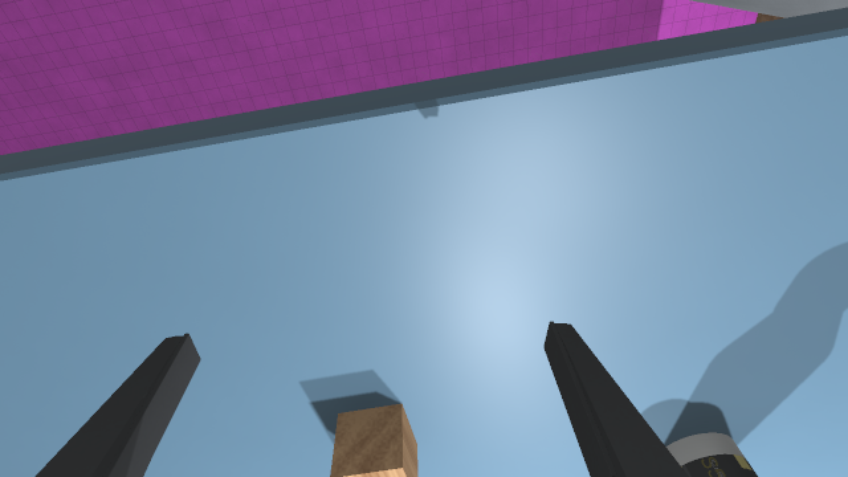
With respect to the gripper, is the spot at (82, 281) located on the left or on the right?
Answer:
left
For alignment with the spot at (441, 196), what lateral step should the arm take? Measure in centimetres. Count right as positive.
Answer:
+2.4
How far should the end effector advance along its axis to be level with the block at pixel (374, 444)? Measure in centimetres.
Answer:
5.5
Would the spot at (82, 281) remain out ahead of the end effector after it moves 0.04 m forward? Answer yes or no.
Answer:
yes
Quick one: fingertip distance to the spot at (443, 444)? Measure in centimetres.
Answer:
21.0
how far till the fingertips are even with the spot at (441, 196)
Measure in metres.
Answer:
0.076
